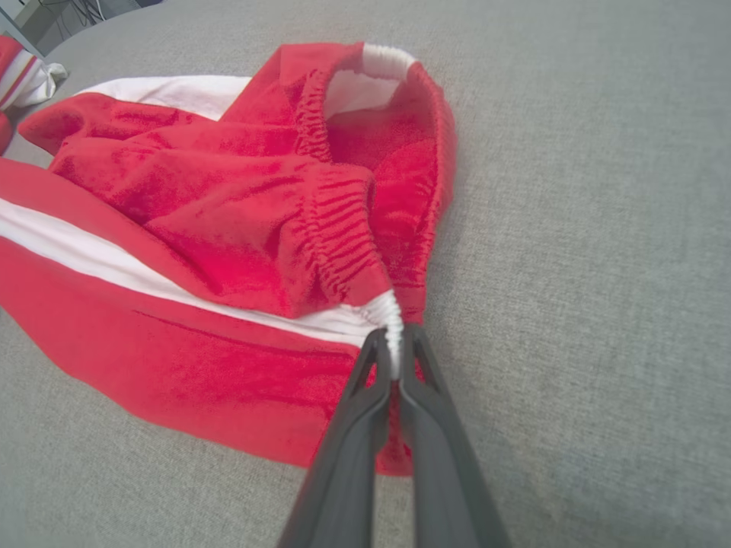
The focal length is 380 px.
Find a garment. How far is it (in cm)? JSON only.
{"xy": [199, 259], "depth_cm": 14.4}
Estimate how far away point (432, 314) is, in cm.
14.0
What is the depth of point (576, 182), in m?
0.14
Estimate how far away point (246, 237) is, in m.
0.13
